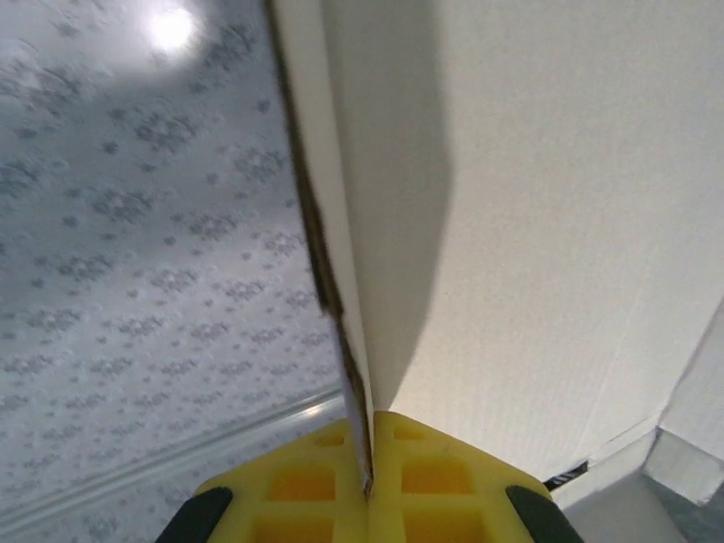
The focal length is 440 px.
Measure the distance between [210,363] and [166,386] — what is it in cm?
7.4

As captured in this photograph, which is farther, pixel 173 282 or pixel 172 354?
pixel 172 354

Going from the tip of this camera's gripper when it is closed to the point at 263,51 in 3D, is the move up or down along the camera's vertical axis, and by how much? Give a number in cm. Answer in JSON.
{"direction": "up", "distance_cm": 20.9}

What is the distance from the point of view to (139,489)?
2.597 feet

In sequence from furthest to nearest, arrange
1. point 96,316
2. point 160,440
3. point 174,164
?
point 160,440 → point 96,316 → point 174,164

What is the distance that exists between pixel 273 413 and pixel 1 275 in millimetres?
524

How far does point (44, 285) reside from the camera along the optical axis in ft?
1.432

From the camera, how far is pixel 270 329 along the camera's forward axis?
25.15 inches

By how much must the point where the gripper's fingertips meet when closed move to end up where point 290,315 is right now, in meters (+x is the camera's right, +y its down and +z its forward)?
(-0.105, 0.026, 0.534)

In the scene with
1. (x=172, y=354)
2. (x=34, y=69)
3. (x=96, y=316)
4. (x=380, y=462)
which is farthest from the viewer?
(x=172, y=354)

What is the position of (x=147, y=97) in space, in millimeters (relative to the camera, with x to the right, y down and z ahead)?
(-168, -135, 340)

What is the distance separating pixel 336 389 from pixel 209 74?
0.636 metres

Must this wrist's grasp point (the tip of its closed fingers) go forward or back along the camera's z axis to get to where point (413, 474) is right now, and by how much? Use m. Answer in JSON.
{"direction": "back", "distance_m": 0.021}

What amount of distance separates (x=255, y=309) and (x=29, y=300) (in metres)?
0.243

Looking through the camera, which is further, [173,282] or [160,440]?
[160,440]

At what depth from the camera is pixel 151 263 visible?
0.466 meters

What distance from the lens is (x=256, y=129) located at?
394 mm

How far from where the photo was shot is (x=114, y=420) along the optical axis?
2.183ft

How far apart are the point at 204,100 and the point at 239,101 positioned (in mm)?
28

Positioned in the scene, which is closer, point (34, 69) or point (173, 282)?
point (34, 69)

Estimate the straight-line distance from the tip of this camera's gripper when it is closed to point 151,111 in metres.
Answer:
0.348

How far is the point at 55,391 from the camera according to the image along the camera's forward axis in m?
0.564

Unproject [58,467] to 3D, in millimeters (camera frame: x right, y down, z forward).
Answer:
(-494, 317, 707)

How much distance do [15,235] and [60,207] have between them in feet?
0.163

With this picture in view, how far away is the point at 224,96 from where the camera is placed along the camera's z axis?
0.362m

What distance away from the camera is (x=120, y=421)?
674 millimetres

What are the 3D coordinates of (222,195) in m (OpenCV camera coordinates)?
(-0.139, -0.076, 0.434)
